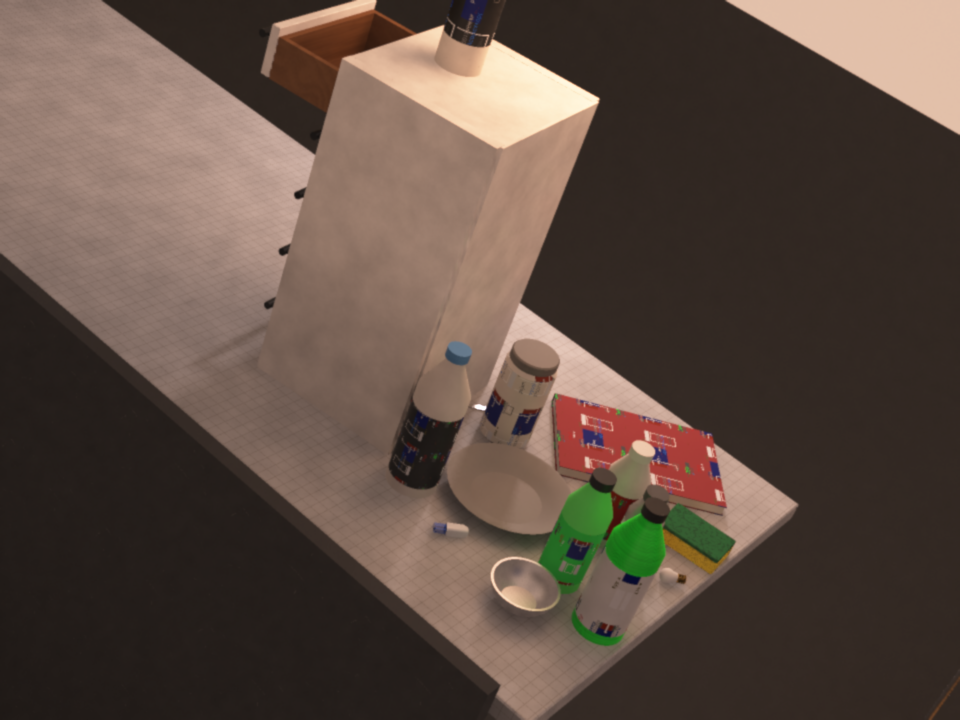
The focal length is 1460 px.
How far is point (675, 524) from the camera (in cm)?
189.9
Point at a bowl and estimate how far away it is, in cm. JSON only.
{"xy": [524, 587], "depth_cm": 174.6}
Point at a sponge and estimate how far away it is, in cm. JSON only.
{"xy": [696, 539], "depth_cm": 188.7}
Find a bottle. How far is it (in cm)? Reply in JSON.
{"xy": [579, 531], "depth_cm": 170.8}
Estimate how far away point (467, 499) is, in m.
1.835
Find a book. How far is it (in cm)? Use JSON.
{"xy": [612, 438], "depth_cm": 203.0}
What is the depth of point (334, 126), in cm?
172.7
